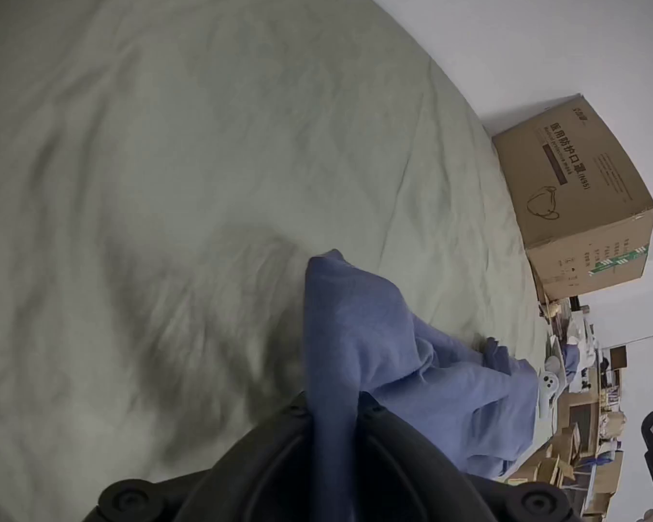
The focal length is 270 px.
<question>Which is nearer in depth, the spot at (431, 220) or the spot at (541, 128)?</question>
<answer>The spot at (431, 220).</answer>
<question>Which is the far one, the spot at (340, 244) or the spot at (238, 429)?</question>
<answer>The spot at (340, 244).</answer>
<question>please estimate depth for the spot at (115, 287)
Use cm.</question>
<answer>9.8 cm.</answer>
